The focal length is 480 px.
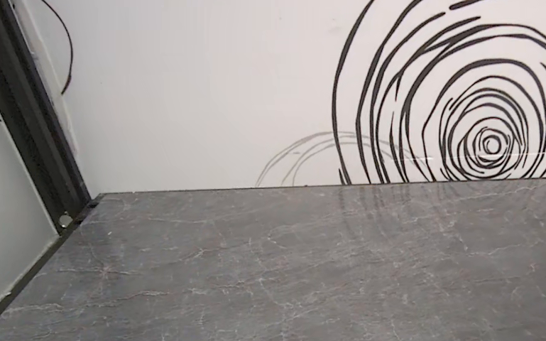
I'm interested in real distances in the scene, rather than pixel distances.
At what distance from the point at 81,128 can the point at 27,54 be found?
7.2 cm

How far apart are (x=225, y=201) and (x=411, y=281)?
0.684ft

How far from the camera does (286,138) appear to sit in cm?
51.8

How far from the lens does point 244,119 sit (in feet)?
1.705

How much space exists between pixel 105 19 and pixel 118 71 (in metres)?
0.042

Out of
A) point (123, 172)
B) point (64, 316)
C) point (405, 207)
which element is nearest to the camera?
point (64, 316)

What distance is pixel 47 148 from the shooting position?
531mm

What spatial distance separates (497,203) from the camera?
1.324 feet

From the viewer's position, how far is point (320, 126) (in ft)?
1.662

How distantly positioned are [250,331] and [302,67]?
262 mm

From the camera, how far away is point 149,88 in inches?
20.75

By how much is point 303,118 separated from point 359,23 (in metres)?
0.102

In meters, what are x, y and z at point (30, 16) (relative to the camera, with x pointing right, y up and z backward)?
(-0.199, 0.119, -0.523)

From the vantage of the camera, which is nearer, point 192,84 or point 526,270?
point 526,270

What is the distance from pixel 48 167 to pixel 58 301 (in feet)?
0.604

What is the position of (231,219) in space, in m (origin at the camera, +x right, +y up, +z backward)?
(-0.032, -0.043, -0.447)

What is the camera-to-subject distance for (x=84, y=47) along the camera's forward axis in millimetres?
524

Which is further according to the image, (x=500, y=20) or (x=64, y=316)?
(x=500, y=20)

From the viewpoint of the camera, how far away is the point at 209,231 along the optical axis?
17.17 inches

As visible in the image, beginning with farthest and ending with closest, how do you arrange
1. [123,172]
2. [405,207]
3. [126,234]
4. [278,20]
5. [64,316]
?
[123,172] > [278,20] > [126,234] > [405,207] > [64,316]

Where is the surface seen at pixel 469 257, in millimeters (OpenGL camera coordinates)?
(151, -62, -343)

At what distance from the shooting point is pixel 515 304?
0.288m
